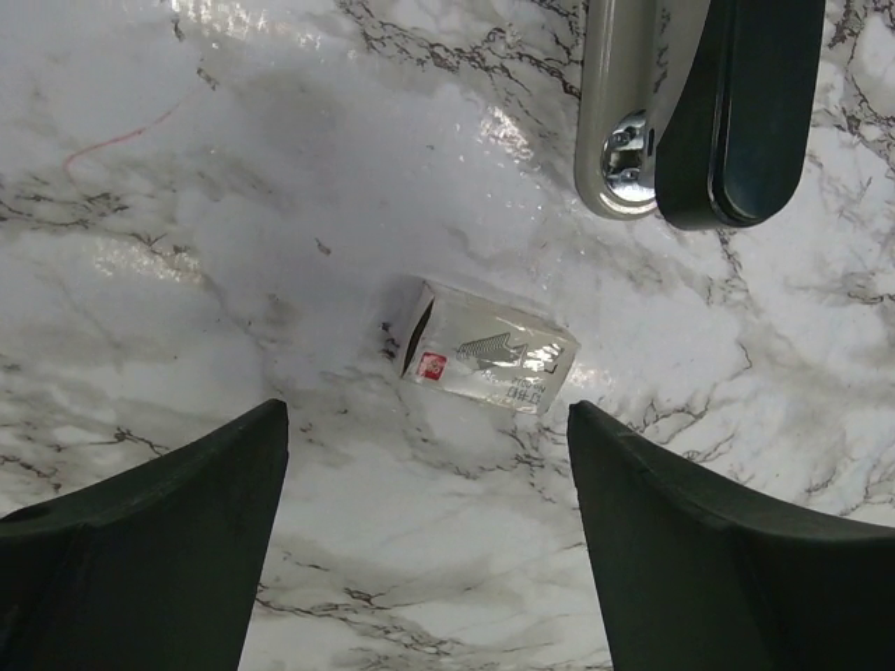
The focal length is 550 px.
Find which of the box and the stapler lies farther from the camera.
[A] the stapler [B] the box
[B] the box
The box: how wide?
[A] 0.033 meters [B] 0.061 meters
[A] 0.033 meters
